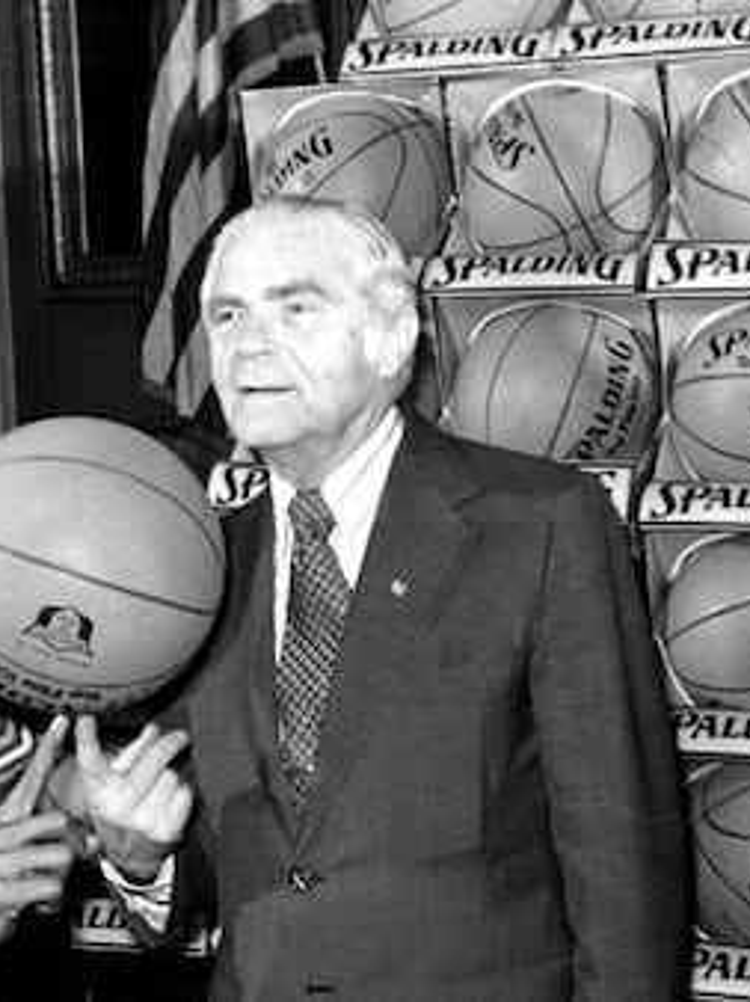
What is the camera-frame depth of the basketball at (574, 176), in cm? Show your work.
Edge pixels: (456, 166), (665, 166)
Real size parallel to the image plane ≈ 33.9 cm
Apparent size = 665 - 456 = 209 px
Focal length ≈ 2140 px
Distance = focal length * real size / apparent size = 2140 * 33.9 / 209 = 347.1 cm
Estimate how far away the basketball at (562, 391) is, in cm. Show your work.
Edge pixels: (449, 392), (655, 391)
Real size parallel to the image plane ≈ 33.1 cm
Apparent size = sqrt((655 - 449)^2 + (392 - 391)^2) = 206 px
Distance = focal length * real size / apparent size = 2140 * 33.1 / 206 = 343.9 cm
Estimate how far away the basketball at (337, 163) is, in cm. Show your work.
Edge pixels: (251, 173), (450, 174)
Real size parallel to the image plane ≈ 33.4 cm
Apparent size = sqrt((450 - 251)^2 + (174 - 173)^2) = 199 px
Distance = focal length * real size / apparent size = 2140 * 33.4 / 199 = 359.2 cm
